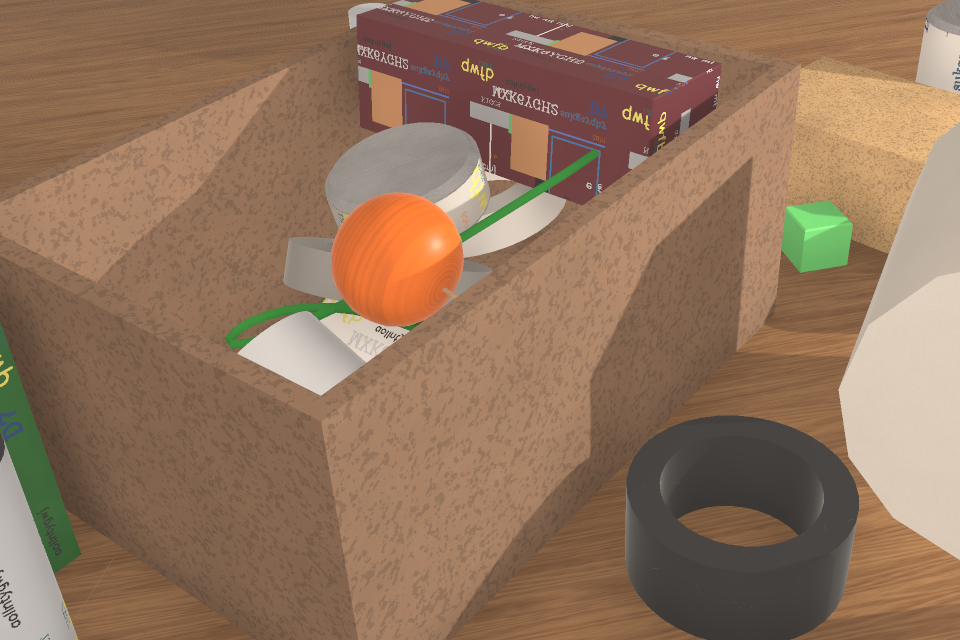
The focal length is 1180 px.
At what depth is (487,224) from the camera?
24.15 inches

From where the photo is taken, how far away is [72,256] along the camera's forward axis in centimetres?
61.8

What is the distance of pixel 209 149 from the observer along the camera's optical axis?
0.668 meters

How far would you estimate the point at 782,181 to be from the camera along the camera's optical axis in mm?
694

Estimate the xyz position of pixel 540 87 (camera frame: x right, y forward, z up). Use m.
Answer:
(0.033, 0.635, 0.125)

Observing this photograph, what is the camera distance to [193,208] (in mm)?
673

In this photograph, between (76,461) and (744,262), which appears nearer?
(76,461)

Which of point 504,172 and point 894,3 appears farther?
point 894,3

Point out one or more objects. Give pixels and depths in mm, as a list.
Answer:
- cube (816, 236): 778 mm

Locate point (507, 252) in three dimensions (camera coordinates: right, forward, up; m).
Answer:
(0.019, 0.830, 0.047)

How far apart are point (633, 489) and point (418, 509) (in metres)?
0.119

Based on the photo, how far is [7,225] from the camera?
582mm

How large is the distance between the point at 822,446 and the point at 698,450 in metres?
0.060

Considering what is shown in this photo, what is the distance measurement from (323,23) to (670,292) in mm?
725

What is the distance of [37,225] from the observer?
0.595 metres

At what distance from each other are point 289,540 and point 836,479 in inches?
10.18

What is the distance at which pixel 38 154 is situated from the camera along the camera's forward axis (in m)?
1.008

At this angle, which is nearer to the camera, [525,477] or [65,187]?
[525,477]
